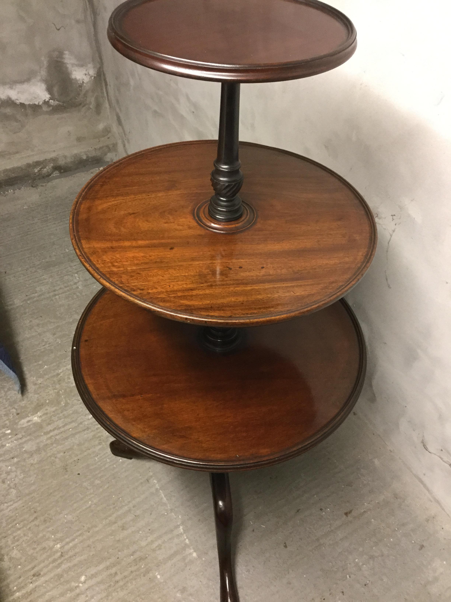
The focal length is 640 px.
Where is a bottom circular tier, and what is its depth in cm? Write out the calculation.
Location: (214, 386)
Edge pixels: (74, 378), (358, 390)
Span in the image = √((358 − 74)² + (390 − 378)²) = 284 px
Physical span ≈ 57.5 cm
Depth = focal length × physical span / span in the image = 640 × 57.5 / 284 = 129.6 cm
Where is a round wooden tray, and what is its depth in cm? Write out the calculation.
Location: (222, 265)
Edge pixels: (70, 224), (373, 246)
Span in the image = √((373 − 70)² + (246 − 224)²) = 304 px
Physical span ≈ 54.3 cm
Depth = focal length × physical span / span in the image = 640 × 54.3 / 304 = 114.3 cm
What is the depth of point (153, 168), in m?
1.295
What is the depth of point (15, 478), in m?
1.579
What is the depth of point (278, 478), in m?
1.591
